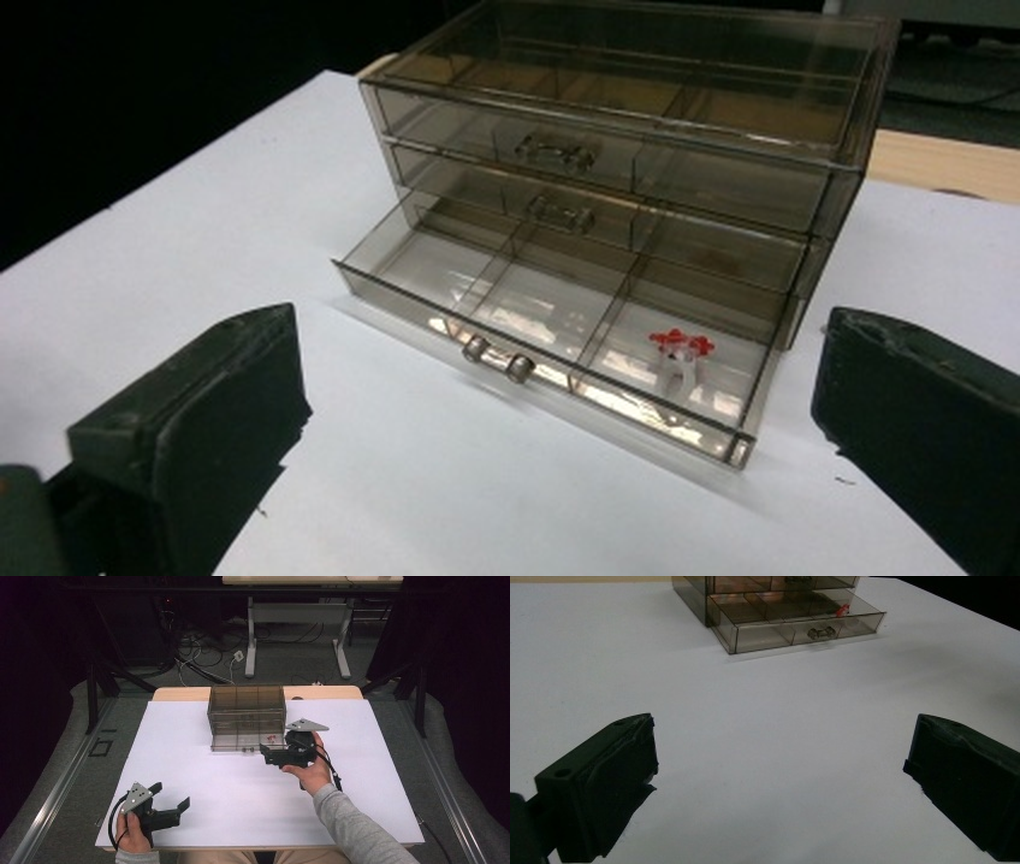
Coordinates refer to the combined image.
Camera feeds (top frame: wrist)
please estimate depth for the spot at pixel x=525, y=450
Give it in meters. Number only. 0.233
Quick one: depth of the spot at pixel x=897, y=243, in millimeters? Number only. 281
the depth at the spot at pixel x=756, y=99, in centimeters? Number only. 28.6
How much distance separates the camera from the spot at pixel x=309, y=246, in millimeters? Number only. 353
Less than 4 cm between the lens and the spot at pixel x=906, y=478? No
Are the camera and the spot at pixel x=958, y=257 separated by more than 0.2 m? Yes
